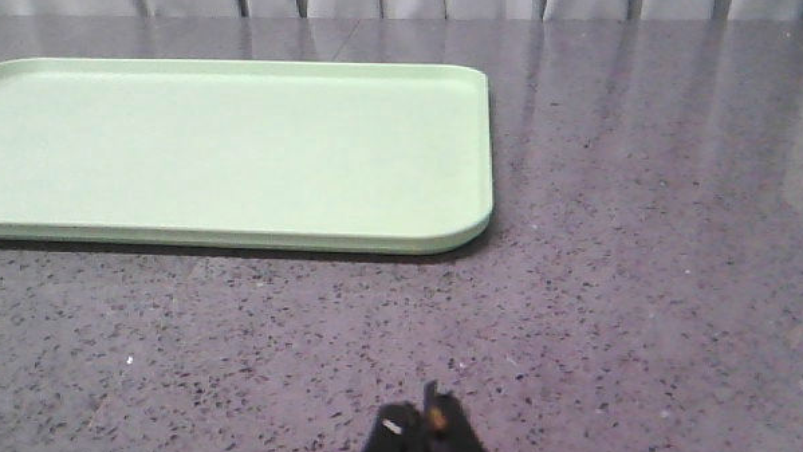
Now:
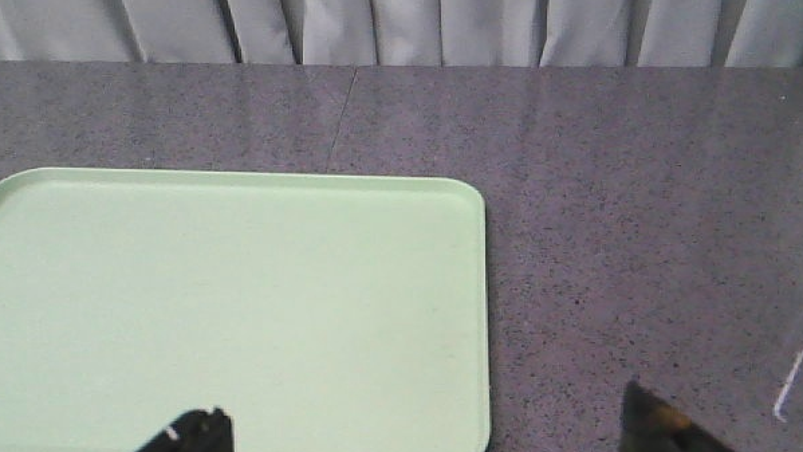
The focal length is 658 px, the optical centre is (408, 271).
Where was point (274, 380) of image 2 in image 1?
[257, 188]
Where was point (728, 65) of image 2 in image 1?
[731, 18]
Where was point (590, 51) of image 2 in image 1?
[592, 7]
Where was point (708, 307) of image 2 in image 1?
[727, 149]
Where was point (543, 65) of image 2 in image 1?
[546, 18]
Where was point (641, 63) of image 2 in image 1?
[644, 17]
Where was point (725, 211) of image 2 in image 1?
[738, 95]
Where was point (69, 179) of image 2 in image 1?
[63, 70]
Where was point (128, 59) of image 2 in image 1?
[135, 13]
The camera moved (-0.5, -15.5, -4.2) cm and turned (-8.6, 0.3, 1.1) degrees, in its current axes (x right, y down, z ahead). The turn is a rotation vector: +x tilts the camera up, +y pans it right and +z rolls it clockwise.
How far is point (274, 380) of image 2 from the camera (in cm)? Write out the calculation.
Match in image 1: (257, 188)
Lens distortion: small
Corrected for the turn = (257, 188) rotated by (8.6, -0.3, -1.1) degrees = (246, 88)
Shift in y = 88 - 380 = -292 px
Pixels from centre = 88 - 271 = -183 px
Depth = (focal length * move down - pixels from centre * move ahead) / shift = (658 * (-15.5) - (-183) * (-4.2)) / (-292) = (-10199 - 768.6) / (-292) = -10967.6 / (-292) = 37.6 cm
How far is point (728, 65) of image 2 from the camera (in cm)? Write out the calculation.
Match in image 1: (731, 18)
Lens distortion: small
Corrected for the turn = (731, 18) rotated by (8.6, -0.3, -1.1) degrees = (744, -109)
Shift in y = -109 - 65 = -174 px
Pixels from centre = -109 - 271 = -380 px
Depth = (focal length * move down - pixels from centre * move ahead) / shift = (658 * (-15.5) - (-380) * (-4.2)) / (-174) = (-10199 - 1596) / (-174) = -11795 / (-174) = 67.8 cm
